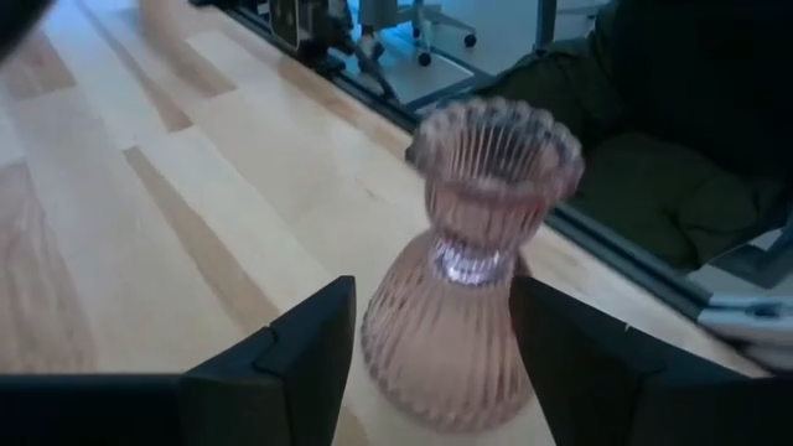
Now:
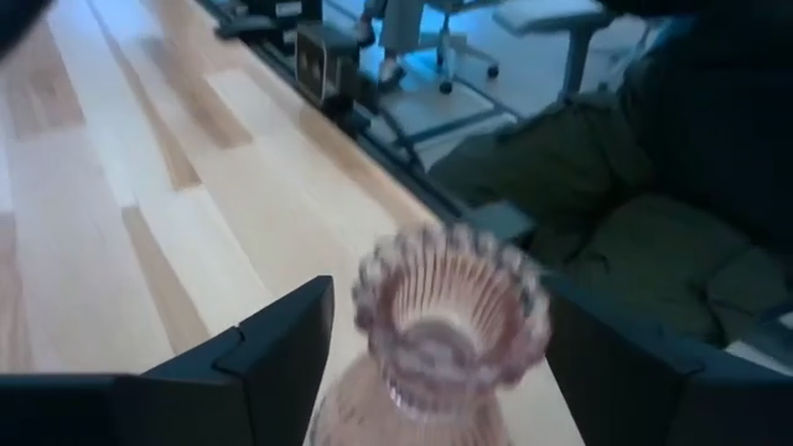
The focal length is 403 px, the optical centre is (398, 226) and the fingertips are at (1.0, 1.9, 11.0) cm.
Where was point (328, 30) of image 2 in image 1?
out of view
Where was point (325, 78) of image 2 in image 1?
[298, 25]
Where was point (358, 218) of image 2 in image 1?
[345, 145]
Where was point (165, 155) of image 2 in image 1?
[156, 104]
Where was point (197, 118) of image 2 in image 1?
[181, 73]
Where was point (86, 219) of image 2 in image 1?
[91, 161]
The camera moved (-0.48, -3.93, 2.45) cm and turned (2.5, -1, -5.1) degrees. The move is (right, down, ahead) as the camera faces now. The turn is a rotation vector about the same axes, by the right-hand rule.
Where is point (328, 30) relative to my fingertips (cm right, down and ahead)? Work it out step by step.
Match in image 1: out of view, so can't triangulate
Depth by eye ~ 27.7 cm
Right of the camera = (x - centre x) * depth / focal length = (328 - 398) * 27.7 / 403 = -4.8 cm
Down from the camera = (y - centre y) * depth / focal length = (30 - 226) * 27.7 / 403 = -13.5 cm
From the fingertips = (right, down, depth) - fingertips = (-4.8, -13.5, 27.7) - (1.0, 1.9, 11.0) = (-5.8, -15.4, 16.7) cm
Would closing now pinch that exact spot? no
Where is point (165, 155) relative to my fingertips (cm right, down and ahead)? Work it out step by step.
Match in image 1: (156, 104)
Lens distortion: small
Corrected for the turn = (156, 104) rotated by (-2.5, 1, 5.1) degrees = (179, 104)
Disparity in y = 104 - 155 = -51 px
Pixels from centre = 104 - 226 = -122 px
Depth = (focal length * move down - pixels from centre * move ahead) / disparity = (403 * (-3.93) - (-122) * 2.45) / (-51) = (-1583.79 - (-298.9)) / (-51) = -1284.89 / (-51) = 25.2 cm
Right of the camera ~ -14.8 cm
Down from the camera ~ -4.5 cm
From the fingertips = (right, down, depth) - fingertips = (-14.8, -4.5, 25.2) - (1.0, 1.9, 11.0) = (-15.8, -6.4, 14.2) cm
Would closing now pinch that exact spot? no
